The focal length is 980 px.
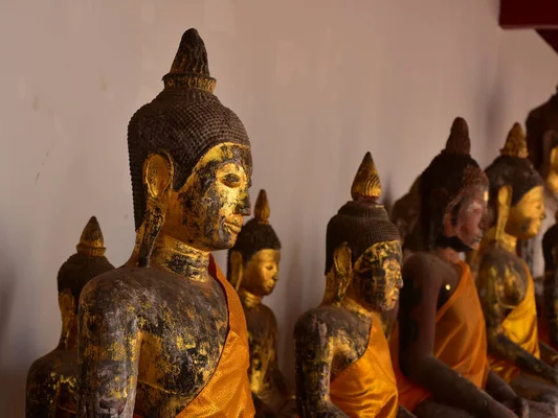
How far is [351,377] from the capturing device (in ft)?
8.90

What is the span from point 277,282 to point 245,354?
1507 mm

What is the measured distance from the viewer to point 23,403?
2.51 metres

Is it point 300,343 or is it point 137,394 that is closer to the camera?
point 137,394

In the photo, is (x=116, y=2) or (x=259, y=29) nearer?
(x=116, y=2)

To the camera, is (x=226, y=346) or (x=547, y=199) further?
(x=547, y=199)

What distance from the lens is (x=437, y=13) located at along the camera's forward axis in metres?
4.89

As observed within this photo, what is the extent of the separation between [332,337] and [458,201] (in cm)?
92

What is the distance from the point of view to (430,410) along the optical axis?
3.10m

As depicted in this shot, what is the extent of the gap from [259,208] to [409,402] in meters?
0.79

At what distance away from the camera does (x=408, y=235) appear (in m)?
3.74

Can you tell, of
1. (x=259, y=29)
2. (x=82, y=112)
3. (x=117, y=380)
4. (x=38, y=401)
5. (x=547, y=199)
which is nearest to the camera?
(x=117, y=380)

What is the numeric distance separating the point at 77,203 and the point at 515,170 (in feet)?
6.98

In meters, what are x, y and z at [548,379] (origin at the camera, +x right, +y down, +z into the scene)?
(1.00, 0.64, 3.68)

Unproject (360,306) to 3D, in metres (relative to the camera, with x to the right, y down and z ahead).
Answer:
(0.23, 0.28, 2.81)

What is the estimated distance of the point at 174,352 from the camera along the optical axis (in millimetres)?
1978

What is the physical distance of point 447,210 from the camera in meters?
3.38

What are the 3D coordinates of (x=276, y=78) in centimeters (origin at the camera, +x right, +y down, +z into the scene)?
(-1, -47, 357)

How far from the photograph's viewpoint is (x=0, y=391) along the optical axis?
7.90 ft

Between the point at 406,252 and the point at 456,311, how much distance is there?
20.9 inches

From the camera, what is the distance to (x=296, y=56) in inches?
145

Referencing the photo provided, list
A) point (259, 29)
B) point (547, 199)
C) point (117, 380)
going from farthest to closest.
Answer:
point (547, 199), point (259, 29), point (117, 380)

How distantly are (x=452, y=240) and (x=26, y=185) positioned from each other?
155 centimetres
